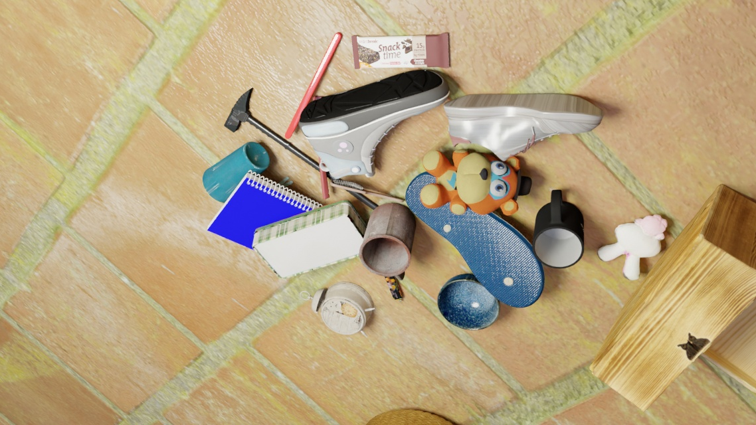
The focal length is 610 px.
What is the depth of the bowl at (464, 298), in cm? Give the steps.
Edges: (445, 282), (488, 326)
Physical span parallel to the image plane ≈ 11.3 cm
Span in pixels = √((488 − 445)² + (326 − 282)²) = 62 px
Depth = focal length × physical span ÷ span in pixels = 610 × 11.3 ÷ 62 = 111.2 cm
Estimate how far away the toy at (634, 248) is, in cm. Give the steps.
Edges: (667, 220), (623, 275)
Physical span parallel to the image plane ≈ 11.4 cm
Span in pixels = √((667 − 623)² + (275 − 220)²) = 70 px
Depth = focal length × physical span ÷ span in pixels = 610 × 11.4 ÷ 70 = 99.3 cm
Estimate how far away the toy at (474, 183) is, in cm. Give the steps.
Edges: (425, 170), (529, 178)
Physical span parallel to the image plane ≈ 17.0 cm
Span in pixels = √((529 − 425)² + (178 − 170)²) = 104 px
Depth = focal length × physical span ÷ span in pixels = 610 × 17.0 ÷ 104 = 99.7 cm
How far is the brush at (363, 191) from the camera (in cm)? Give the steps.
Edges: (330, 181), (404, 200)
Physical span parallel to the image plane ≈ 13.5 cm
Span in pixels = √((404 − 330)² + (200 − 181)²) = 76 px
Depth = focal length × physical span ÷ span in pixels = 610 × 13.5 ÷ 76 = 108.4 cm
